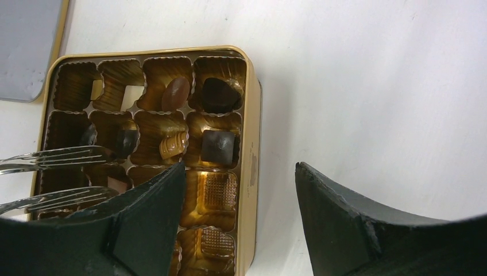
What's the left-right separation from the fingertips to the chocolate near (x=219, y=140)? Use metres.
0.017 m left
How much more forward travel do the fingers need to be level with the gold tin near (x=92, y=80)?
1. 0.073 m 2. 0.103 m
2. 0.103 m
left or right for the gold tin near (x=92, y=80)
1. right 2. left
2. left
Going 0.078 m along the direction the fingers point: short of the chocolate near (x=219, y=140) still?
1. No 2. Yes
1. No
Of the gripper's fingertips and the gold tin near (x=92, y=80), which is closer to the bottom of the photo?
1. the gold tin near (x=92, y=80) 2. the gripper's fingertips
2. the gripper's fingertips
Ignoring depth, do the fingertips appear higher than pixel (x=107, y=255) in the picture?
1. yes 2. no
1. yes
